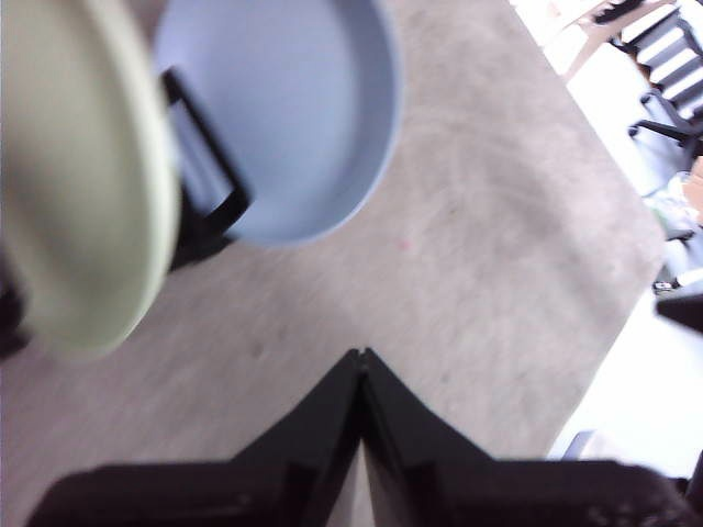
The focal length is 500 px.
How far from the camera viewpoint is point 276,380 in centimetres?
37.8

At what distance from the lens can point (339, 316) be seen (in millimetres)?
424

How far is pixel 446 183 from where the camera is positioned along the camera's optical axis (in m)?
0.547

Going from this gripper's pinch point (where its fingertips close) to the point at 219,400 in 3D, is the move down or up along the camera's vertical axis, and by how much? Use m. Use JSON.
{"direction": "down", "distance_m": 0.066}

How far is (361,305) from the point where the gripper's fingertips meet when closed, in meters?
0.316

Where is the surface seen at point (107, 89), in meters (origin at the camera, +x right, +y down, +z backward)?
(-0.105, -0.073, -0.208)

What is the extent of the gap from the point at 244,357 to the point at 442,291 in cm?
21.0

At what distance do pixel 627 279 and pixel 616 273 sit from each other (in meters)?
0.024

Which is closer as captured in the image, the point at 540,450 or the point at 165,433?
the point at 165,433

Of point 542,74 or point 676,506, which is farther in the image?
point 542,74

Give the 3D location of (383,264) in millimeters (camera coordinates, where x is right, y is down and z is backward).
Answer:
(22, 0, -466)

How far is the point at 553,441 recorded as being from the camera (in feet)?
1.638

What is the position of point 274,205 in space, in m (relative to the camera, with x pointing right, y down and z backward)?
(-0.065, -0.045, -0.379)

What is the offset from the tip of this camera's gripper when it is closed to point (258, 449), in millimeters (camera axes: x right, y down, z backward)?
(-18, 1, 41)

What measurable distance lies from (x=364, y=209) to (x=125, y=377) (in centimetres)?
25.0

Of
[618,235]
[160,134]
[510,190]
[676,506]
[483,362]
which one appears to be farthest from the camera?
[618,235]

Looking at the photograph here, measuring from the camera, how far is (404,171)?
0.520 meters

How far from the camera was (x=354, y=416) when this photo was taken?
0.355 ft

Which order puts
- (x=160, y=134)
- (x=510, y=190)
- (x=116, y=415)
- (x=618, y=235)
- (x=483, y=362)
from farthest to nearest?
1. (x=618, y=235)
2. (x=510, y=190)
3. (x=483, y=362)
4. (x=116, y=415)
5. (x=160, y=134)

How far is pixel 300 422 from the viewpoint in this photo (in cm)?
9.1

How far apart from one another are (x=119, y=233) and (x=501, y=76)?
0.581 meters

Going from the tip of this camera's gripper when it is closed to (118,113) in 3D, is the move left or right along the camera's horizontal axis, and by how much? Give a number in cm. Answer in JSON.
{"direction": "left", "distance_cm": 10.1}

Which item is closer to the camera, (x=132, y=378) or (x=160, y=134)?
(x=160, y=134)

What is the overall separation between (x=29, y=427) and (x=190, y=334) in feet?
0.354

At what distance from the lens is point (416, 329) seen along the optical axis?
460mm

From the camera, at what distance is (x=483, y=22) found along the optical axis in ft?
2.274

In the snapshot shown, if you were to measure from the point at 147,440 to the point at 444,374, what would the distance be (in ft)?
0.832
